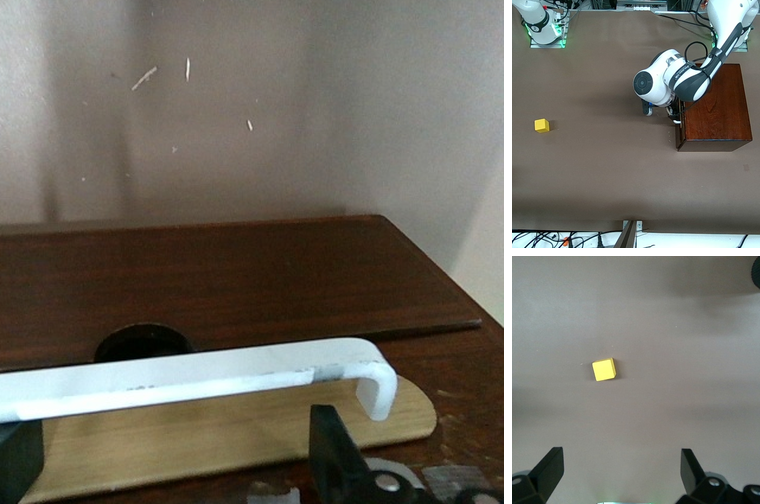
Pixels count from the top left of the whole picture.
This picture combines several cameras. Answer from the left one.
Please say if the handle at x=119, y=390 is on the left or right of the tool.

left

